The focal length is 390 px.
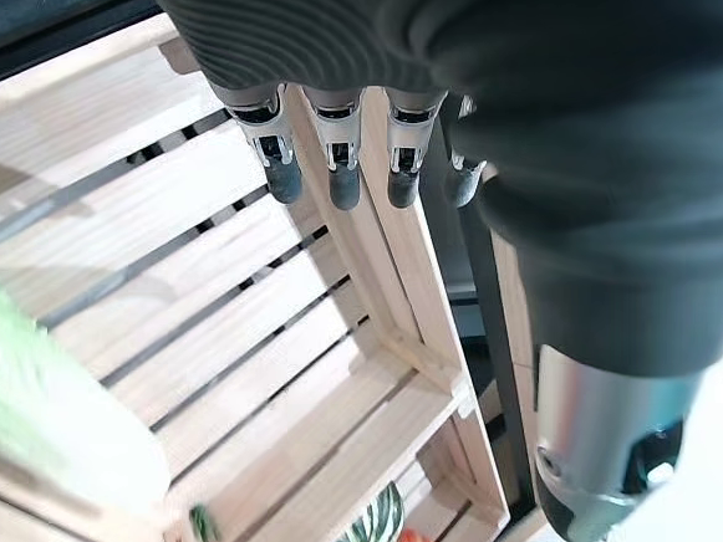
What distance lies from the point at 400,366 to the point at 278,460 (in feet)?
0.64

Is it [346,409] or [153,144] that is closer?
[153,144]

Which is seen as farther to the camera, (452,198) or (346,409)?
(346,409)

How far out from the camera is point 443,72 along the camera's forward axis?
0.06 meters

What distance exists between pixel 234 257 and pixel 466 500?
0.66 metres

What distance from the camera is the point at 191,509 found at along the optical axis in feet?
1.46

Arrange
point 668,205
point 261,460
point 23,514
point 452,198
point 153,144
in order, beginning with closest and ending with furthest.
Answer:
point 668,205 → point 452,198 → point 23,514 → point 153,144 → point 261,460

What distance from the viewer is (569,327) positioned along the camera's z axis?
66mm

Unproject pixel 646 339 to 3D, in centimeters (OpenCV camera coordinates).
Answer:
(4.5, 1.1, 5.9)

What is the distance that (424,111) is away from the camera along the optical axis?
129mm

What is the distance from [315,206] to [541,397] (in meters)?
0.40

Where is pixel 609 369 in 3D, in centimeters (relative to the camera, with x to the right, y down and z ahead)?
(4.2, 1.7, 6.5)

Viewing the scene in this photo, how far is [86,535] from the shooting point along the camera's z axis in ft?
1.03

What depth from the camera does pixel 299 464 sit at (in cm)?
46.6

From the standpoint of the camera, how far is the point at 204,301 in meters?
0.42

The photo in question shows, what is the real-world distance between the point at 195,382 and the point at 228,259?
5.80 inches

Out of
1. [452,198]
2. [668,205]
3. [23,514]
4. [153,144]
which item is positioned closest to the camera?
[668,205]

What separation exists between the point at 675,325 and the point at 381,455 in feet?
1.44

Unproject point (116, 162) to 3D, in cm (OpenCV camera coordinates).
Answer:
(-20.2, -9.0, 33.6)

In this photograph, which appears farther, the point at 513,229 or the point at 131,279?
the point at 131,279

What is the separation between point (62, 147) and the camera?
31.3 centimetres

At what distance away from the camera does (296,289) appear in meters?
0.48

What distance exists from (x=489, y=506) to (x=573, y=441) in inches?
30.99
